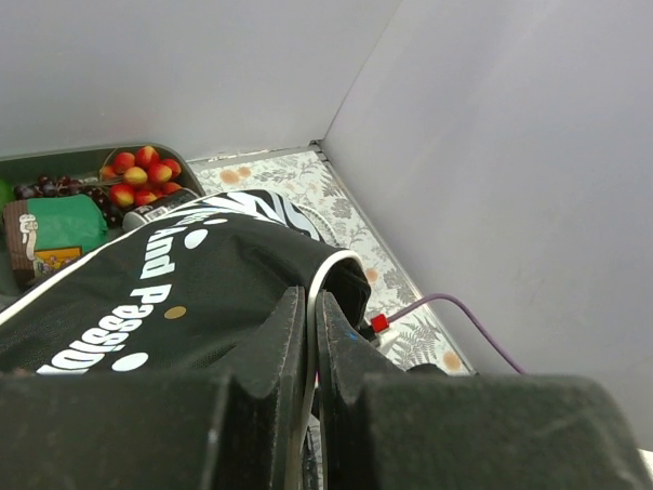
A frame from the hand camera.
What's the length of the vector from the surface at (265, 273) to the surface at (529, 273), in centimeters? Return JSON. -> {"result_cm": 73.3}
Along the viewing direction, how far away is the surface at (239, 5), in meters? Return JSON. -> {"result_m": 0.644}
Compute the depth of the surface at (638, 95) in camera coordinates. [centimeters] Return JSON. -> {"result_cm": 59.5}
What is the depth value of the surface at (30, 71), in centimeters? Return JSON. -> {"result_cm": 55.1}
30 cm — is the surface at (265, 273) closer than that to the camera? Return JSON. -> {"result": true}
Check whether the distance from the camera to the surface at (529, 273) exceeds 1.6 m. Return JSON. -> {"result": false}
